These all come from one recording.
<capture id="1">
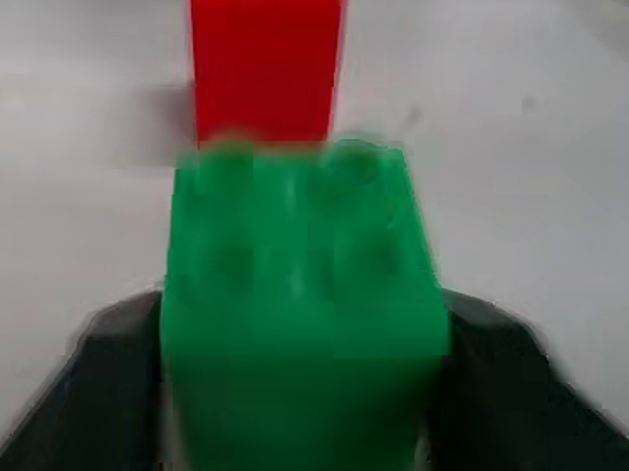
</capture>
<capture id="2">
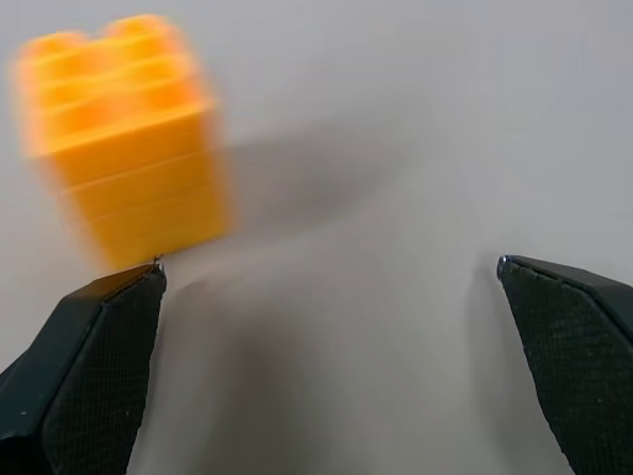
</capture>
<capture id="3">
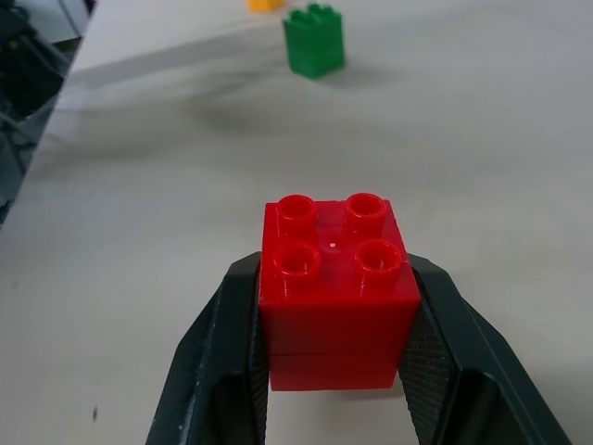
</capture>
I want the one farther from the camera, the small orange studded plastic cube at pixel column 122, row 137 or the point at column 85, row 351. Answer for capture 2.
The small orange studded plastic cube at pixel column 122, row 137
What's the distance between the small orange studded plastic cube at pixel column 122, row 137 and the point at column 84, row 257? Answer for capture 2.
About 4.1 centimeters
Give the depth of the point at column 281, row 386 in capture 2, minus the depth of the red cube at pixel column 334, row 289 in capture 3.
2.7 centimeters
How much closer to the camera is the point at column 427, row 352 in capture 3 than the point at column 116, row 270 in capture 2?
4.2 centimeters
